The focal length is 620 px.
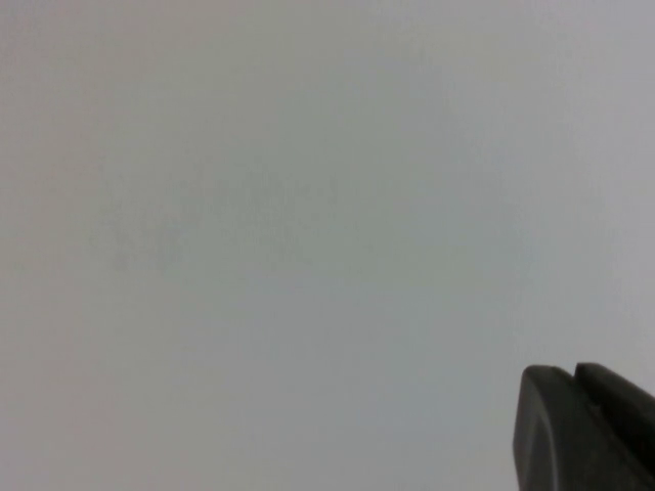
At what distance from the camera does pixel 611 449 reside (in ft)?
0.266

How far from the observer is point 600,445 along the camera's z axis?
82 mm

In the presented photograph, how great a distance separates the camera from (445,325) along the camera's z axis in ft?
1.391

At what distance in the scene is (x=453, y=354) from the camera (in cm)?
42.5

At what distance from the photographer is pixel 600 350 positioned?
1.394 feet

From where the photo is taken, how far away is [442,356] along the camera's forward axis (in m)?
0.425

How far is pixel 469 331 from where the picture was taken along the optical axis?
1.391ft

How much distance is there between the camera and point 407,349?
0.424m
